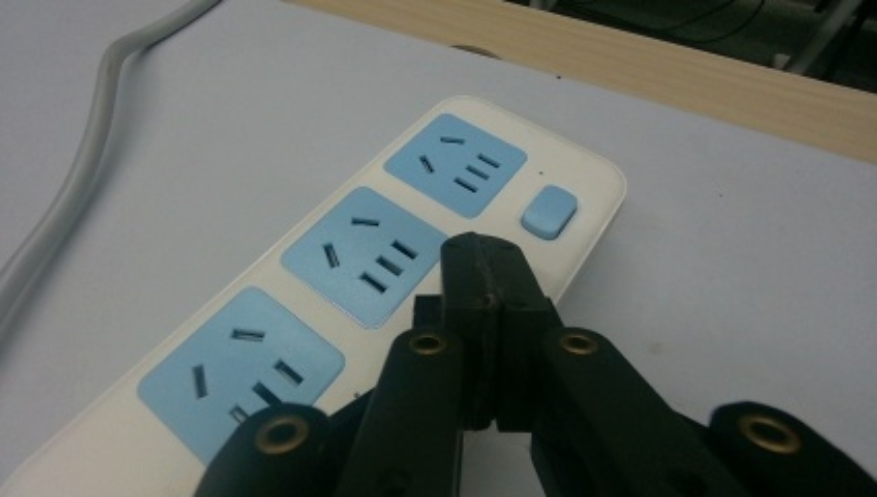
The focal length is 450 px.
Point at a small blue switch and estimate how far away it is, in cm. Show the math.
Pixel: (553, 208)
Edge pixels: (533, 201), (566, 223)
Size in the image = √((566 − 533)² + (223 − 201)²) = 40 px
True size ≈ 1.1 cm
Depth = focal length × true size ÷ size in the image = 450 × 1.1 ÷ 40 = 12.4 cm
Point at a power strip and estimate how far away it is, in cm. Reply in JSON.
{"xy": [284, 342], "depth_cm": 10.6}
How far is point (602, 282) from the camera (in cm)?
15.2
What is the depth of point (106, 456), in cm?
9.1
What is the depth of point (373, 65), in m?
0.216
